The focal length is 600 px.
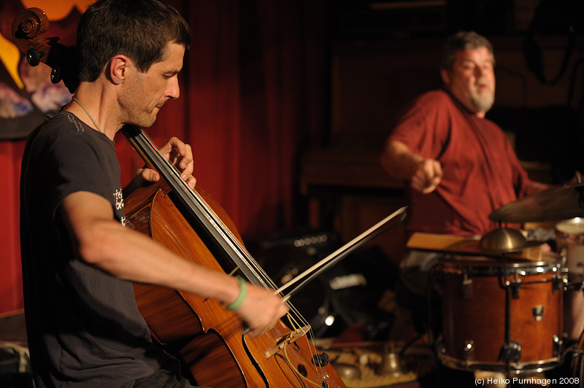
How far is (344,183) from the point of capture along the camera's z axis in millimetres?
4191

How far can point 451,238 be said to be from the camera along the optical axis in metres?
2.44

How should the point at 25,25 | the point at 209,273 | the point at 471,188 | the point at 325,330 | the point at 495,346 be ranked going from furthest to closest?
the point at 325,330
the point at 471,188
the point at 495,346
the point at 25,25
the point at 209,273

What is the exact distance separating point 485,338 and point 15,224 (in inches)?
82.4

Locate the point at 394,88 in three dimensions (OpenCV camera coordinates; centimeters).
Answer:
(76, -78, 445)

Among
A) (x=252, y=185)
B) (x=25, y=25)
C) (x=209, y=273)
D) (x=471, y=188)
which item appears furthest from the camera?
(x=252, y=185)

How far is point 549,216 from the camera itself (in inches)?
86.8

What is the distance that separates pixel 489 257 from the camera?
2277 mm

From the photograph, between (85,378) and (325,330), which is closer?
(85,378)

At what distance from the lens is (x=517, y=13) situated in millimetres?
4082

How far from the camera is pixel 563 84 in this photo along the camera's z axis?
4.00m

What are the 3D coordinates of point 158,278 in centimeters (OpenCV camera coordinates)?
(-23, 15, 104)

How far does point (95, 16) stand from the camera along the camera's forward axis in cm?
122

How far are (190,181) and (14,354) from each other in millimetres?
983

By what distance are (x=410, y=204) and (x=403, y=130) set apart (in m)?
0.38

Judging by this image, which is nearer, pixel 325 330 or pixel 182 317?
pixel 182 317

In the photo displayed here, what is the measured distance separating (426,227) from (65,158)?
6.63ft

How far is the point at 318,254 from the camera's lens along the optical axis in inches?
139

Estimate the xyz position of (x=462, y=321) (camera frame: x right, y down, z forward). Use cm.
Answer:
(67, 50, 234)

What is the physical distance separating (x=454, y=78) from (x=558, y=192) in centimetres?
99

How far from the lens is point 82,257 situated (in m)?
1.01

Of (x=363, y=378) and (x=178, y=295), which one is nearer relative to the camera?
(x=178, y=295)

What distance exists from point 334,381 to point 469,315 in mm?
965
